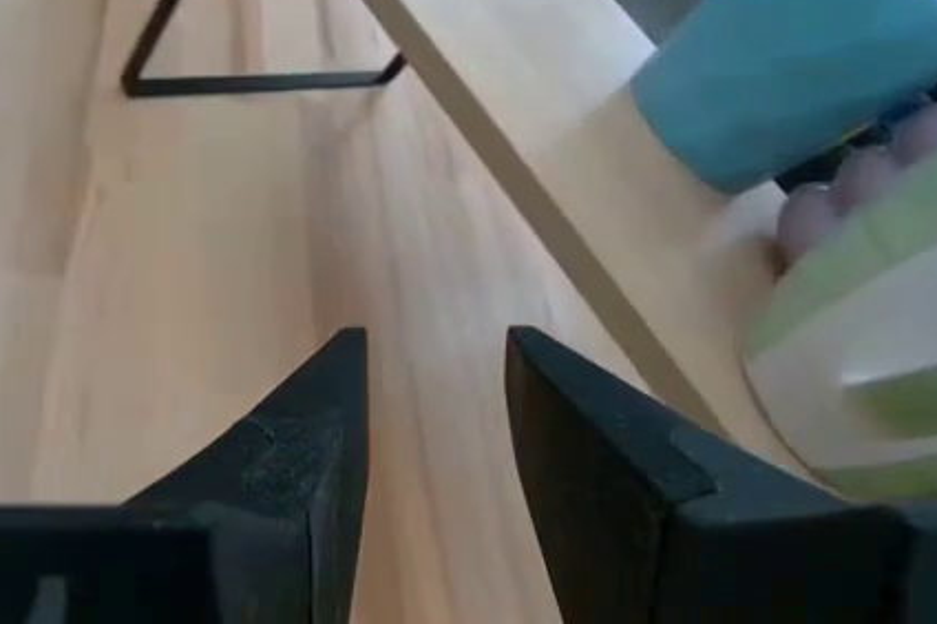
Operator: tcp to the blue mug along the approach axis, how far
Roughly is fine.
Robot: about 17 cm
Operator: In the image seen by the wrist camera, must the arm shift upward or downward to aim at the blue mug?
Robot: up
Operator: I need to line up with the blue mug. How far sideways? Roughly is fine.
Robot: right by 14 cm
